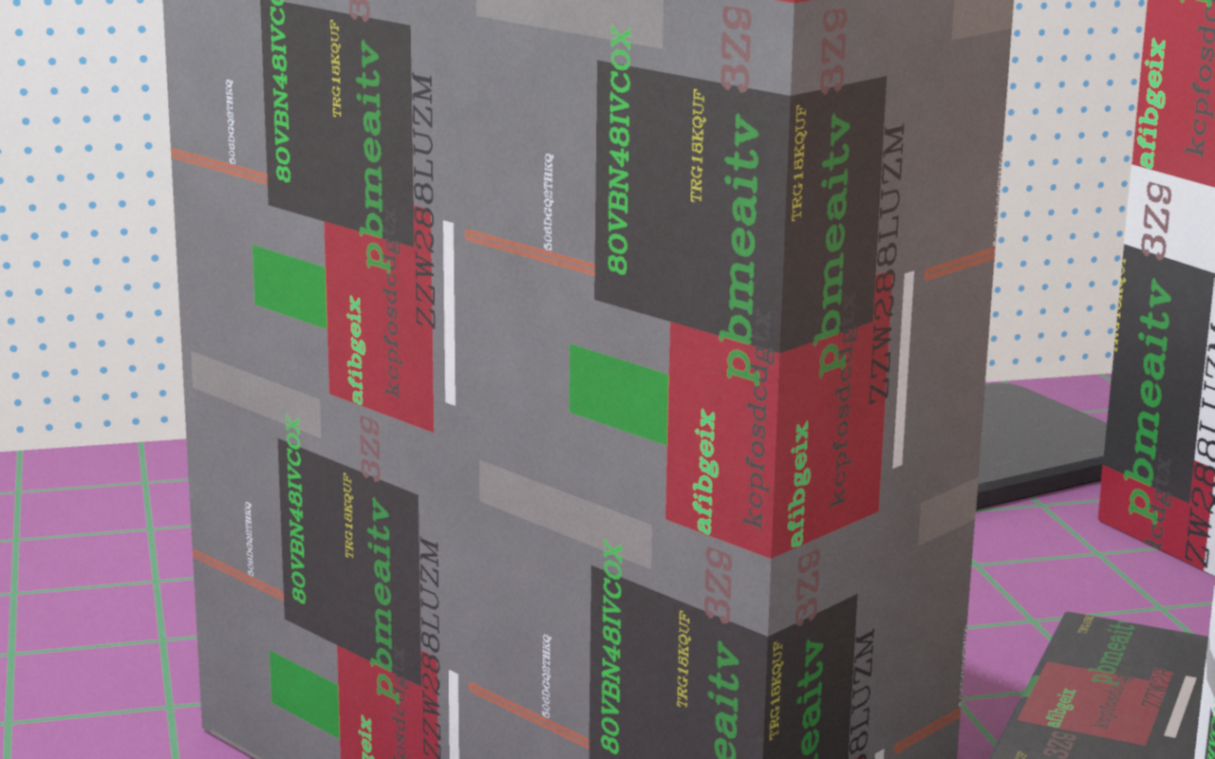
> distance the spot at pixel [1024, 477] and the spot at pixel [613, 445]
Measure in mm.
Roughly 293 mm.
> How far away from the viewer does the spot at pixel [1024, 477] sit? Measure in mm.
Roughly 641 mm.
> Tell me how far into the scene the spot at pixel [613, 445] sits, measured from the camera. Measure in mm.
Roughly 377 mm.
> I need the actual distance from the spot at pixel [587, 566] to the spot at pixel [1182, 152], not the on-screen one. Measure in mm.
Roughly 264 mm.
